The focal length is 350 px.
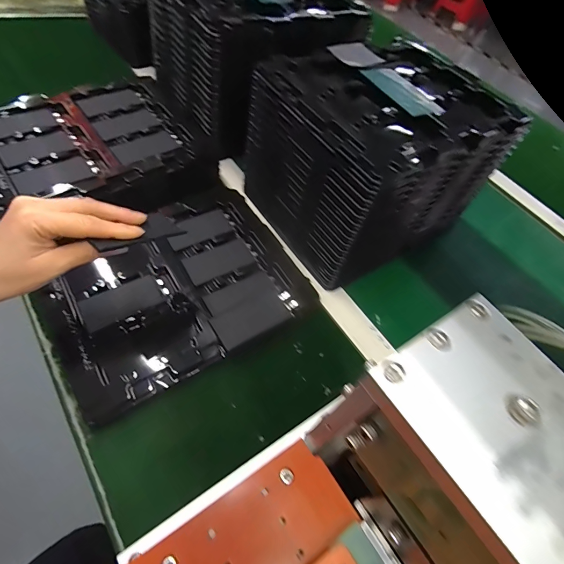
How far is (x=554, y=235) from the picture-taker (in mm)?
586

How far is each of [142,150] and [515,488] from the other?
0.529m

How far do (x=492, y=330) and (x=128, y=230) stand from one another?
0.909ft

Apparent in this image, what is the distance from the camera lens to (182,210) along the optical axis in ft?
1.555

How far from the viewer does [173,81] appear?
594 millimetres

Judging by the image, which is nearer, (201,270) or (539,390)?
(539,390)

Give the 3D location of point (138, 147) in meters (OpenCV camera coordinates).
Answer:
(-0.199, -0.187, 0.493)

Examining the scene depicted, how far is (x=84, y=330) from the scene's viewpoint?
0.374 meters

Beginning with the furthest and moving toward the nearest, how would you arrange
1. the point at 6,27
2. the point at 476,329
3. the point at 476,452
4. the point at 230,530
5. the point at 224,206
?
the point at 6,27 > the point at 224,206 > the point at 230,530 > the point at 476,329 > the point at 476,452

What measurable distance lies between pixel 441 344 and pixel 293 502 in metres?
0.152

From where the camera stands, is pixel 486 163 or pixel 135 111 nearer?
pixel 486 163

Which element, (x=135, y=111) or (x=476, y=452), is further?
(x=135, y=111)

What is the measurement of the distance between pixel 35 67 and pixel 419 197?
33.44 inches

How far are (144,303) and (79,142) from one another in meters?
0.256

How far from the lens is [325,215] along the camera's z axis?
1.311 ft

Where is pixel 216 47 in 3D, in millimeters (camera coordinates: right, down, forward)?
(-82, -293, 442)

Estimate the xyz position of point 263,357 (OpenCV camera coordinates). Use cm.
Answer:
(-2.1, 8.7, 40.6)

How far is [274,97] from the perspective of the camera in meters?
0.399

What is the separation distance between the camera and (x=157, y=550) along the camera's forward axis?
0.212 metres

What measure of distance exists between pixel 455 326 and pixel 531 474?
0.063 metres

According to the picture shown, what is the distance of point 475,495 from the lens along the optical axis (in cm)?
13.3

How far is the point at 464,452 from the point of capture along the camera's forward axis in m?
0.138

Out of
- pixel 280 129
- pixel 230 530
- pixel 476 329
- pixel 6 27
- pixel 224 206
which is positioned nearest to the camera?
pixel 476 329
